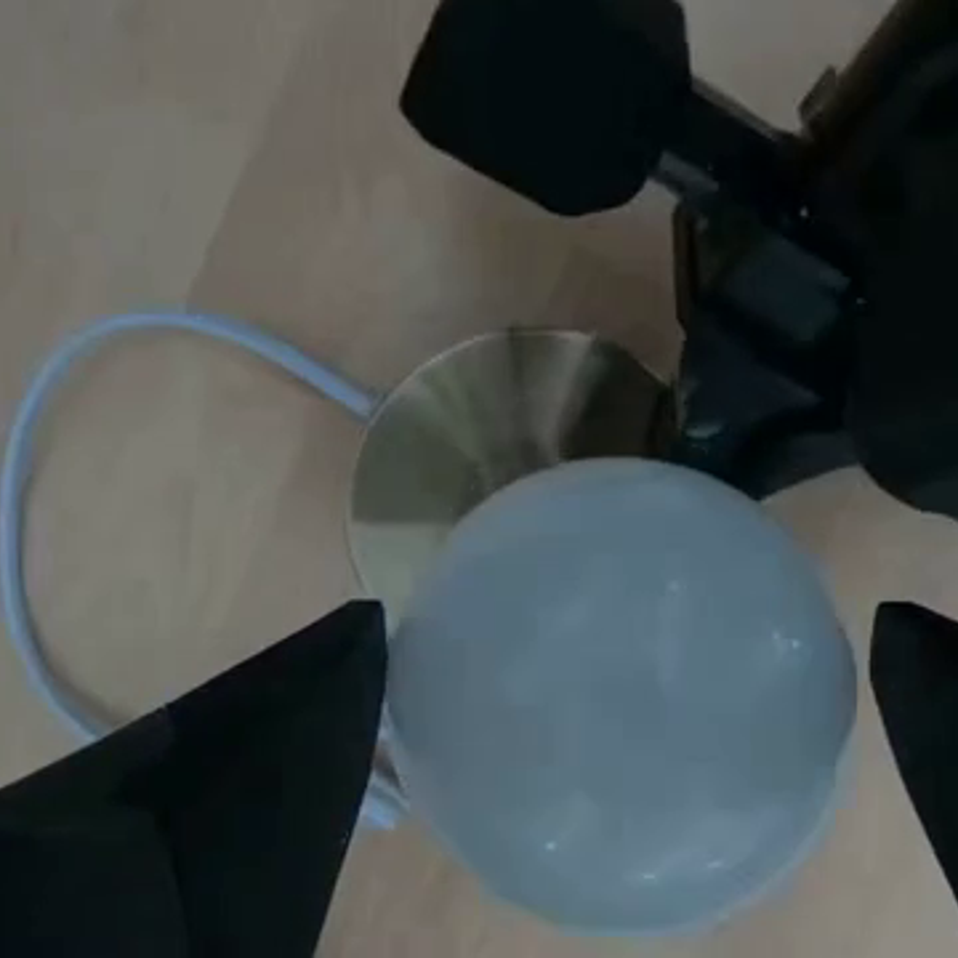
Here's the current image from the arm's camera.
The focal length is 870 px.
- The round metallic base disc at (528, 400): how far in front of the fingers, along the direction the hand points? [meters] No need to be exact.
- 0.13 meters more.
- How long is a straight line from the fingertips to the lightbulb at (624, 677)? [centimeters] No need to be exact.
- Approximately 1 centimeter.
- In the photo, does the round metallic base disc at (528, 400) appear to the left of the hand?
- Yes.
